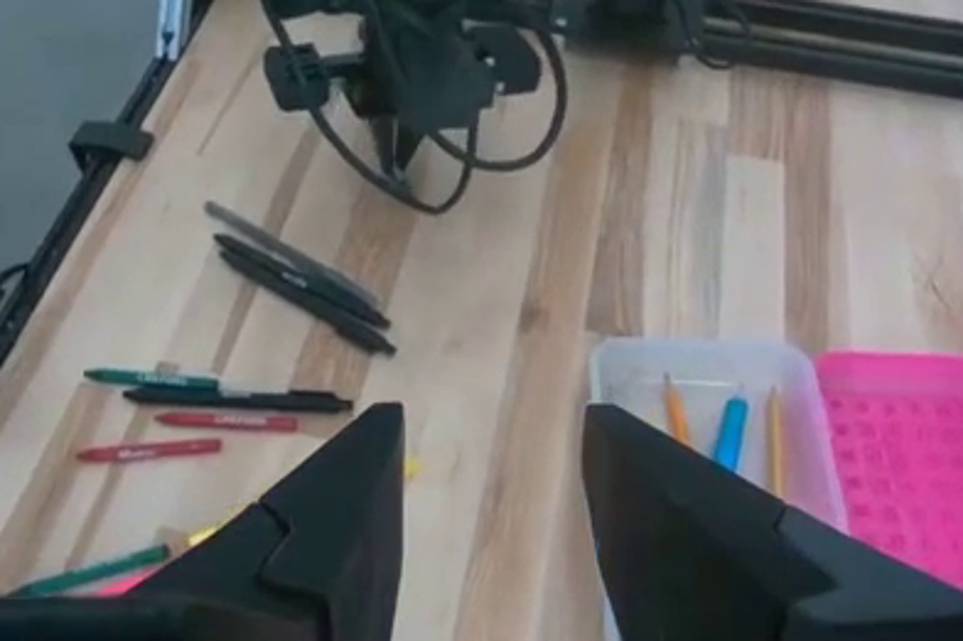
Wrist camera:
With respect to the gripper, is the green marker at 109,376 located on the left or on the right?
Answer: left
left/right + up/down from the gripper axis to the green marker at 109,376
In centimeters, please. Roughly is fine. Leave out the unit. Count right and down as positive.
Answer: [-21, 17]
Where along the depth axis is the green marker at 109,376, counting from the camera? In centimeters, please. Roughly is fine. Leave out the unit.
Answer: 51
